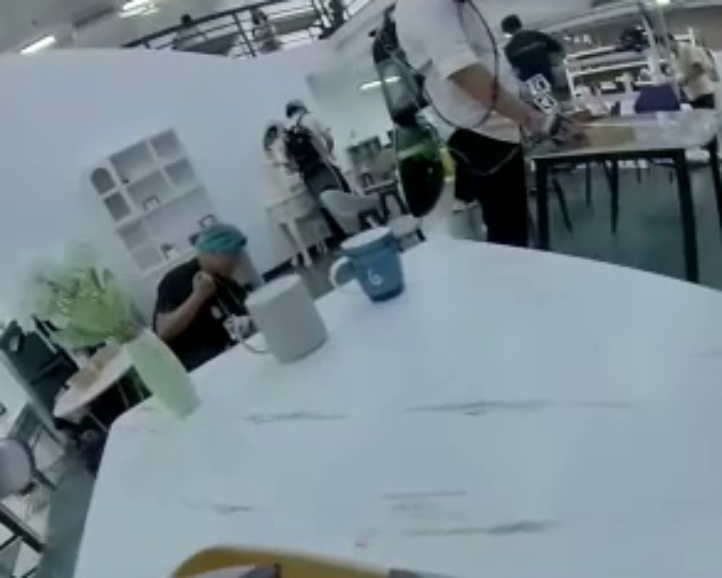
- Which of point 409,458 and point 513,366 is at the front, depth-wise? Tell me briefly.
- Depth-wise, of point 409,458 and point 513,366, the nearer is point 409,458.
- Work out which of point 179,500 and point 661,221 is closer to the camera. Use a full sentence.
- When point 179,500 and point 661,221 are compared by distance to the camera, the closer is point 179,500.
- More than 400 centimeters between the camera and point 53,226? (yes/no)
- no
